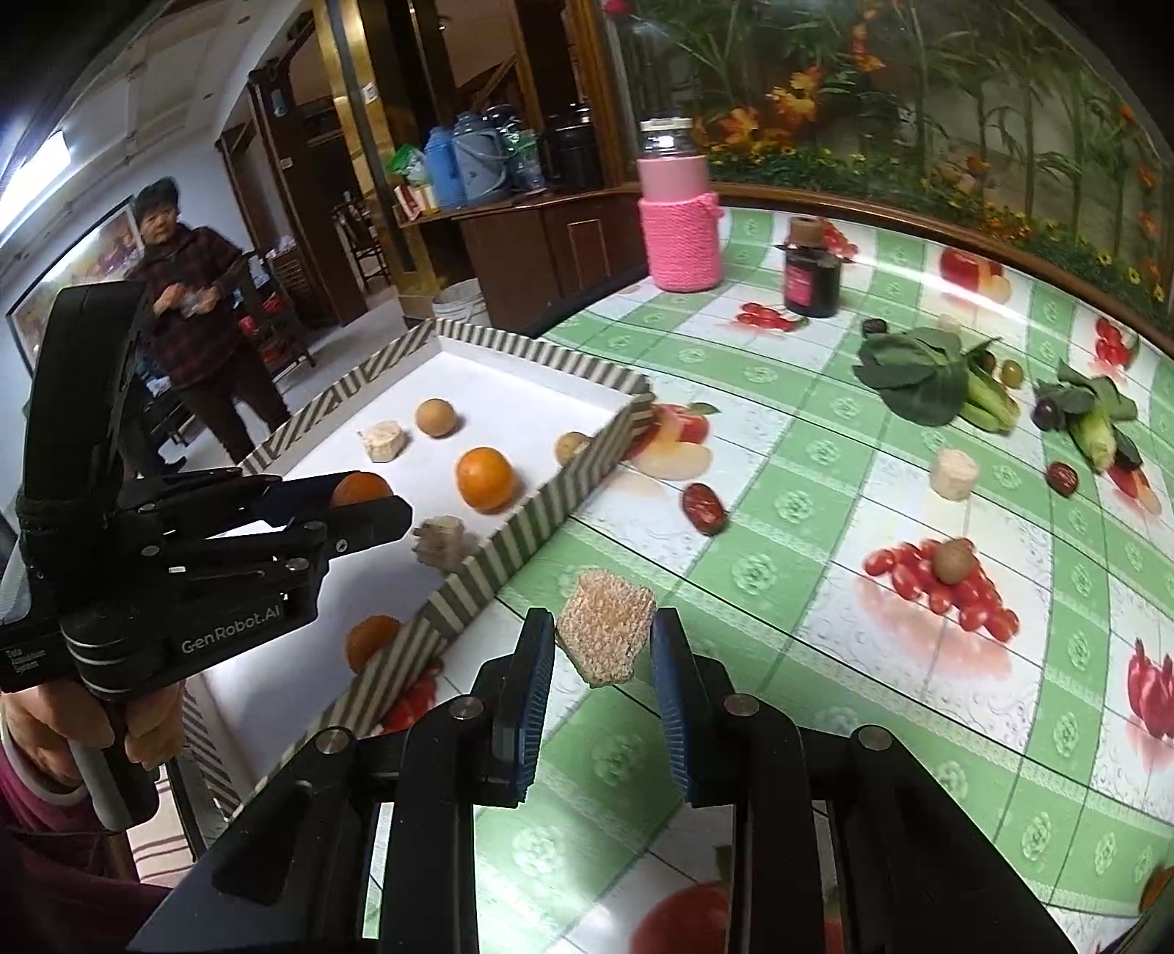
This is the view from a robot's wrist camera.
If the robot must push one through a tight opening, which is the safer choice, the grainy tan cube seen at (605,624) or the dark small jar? the grainy tan cube
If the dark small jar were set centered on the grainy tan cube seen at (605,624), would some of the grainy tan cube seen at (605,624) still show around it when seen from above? no
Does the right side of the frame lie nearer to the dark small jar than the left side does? yes
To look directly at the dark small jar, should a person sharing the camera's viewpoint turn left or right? right
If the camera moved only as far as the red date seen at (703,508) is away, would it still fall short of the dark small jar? yes
